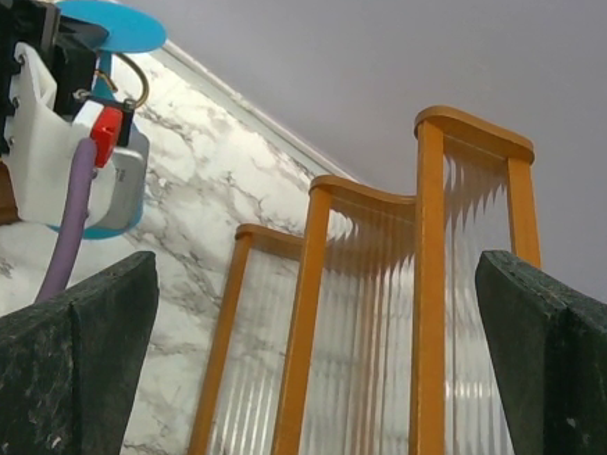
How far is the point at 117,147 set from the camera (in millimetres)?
228

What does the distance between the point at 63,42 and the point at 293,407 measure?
30.3 cm

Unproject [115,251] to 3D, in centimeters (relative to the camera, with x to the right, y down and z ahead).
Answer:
(-19.9, 2.5, 60.1)

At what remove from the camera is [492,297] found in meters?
0.133

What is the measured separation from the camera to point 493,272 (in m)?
0.131

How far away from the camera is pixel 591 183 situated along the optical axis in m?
0.591

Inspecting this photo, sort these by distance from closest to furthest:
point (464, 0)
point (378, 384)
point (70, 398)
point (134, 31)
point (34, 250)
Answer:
point (70, 398)
point (134, 31)
point (464, 0)
point (34, 250)
point (378, 384)

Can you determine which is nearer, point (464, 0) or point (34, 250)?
point (464, 0)

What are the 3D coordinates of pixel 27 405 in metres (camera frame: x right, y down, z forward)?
(-0.043, 0.028, 0.090)

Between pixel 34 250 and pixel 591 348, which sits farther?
pixel 34 250

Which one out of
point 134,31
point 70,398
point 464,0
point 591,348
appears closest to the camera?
point 591,348

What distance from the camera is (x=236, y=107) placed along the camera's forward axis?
74.7 centimetres

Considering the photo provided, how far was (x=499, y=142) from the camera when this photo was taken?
1.425 ft

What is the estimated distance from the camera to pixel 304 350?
1.487ft

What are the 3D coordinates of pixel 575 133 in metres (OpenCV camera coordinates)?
(0.291, -0.100, 0.557)

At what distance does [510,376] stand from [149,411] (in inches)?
19.16

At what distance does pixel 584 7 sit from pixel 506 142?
161 millimetres

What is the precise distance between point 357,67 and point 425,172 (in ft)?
0.907

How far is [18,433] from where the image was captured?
88 millimetres

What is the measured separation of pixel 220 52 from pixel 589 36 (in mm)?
455

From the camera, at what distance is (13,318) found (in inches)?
4.01

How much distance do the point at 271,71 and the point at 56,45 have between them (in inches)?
18.86
